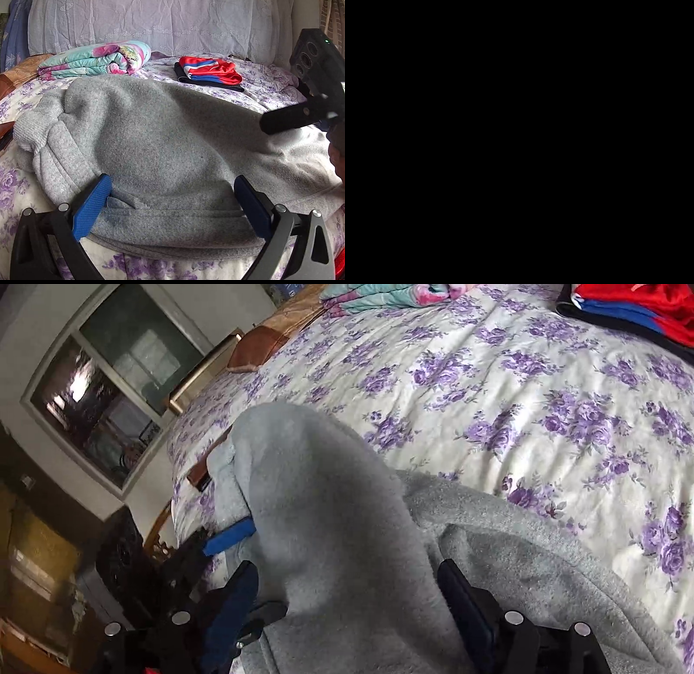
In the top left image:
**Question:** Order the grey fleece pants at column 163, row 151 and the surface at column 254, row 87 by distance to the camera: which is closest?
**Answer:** The grey fleece pants at column 163, row 151.

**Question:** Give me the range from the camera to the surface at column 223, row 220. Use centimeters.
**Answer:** Approximately 8.5 centimeters.

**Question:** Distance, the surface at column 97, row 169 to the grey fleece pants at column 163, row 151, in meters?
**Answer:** Approximately 0.055 meters.

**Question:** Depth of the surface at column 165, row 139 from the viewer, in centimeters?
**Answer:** Approximately 12.6 centimeters.

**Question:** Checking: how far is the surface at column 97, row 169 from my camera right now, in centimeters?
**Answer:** Approximately 10.2 centimeters.

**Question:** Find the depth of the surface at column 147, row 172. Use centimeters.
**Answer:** Approximately 10.8 centimeters.

